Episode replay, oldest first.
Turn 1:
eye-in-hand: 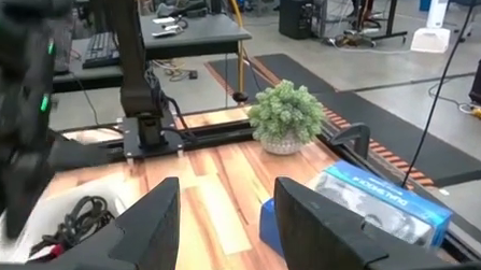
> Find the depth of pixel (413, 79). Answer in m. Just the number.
3.75
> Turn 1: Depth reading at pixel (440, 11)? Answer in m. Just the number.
4.58
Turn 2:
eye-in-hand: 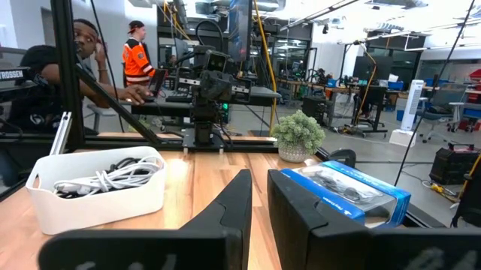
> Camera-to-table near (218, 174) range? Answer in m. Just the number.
0.62
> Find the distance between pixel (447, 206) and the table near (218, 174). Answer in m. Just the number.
2.79
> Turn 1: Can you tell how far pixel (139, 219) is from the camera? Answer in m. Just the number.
0.07
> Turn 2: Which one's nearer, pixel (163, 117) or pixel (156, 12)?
pixel (163, 117)
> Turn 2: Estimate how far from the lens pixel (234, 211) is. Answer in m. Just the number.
0.07
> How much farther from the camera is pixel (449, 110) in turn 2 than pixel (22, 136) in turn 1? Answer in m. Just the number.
4.44
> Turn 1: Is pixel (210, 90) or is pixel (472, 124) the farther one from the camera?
pixel (210, 90)
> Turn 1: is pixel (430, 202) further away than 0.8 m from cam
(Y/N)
N
